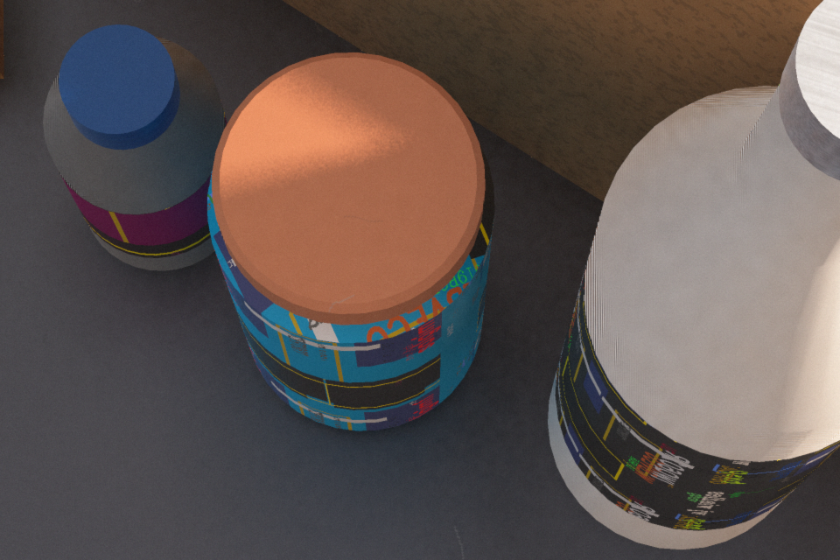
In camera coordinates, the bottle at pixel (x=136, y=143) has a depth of 56 centimetres.
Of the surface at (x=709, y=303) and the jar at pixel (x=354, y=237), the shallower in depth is the surface at (x=709, y=303).
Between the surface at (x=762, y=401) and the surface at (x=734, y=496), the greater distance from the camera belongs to the surface at (x=734, y=496).
